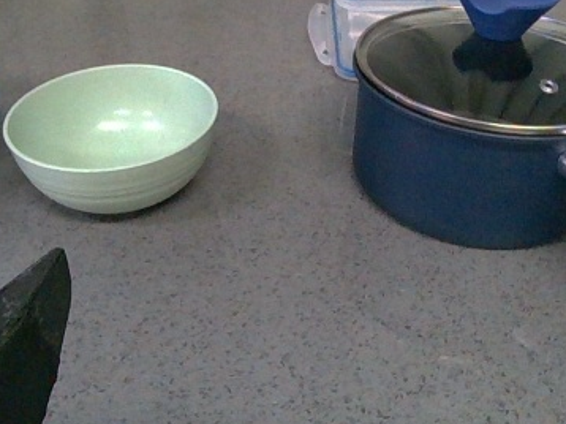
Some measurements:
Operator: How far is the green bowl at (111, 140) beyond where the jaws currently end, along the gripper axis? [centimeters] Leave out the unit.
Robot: 31.5
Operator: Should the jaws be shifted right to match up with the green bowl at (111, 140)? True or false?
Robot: False
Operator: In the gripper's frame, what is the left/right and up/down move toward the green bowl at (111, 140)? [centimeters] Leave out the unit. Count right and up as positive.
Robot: -12.1, -17.0
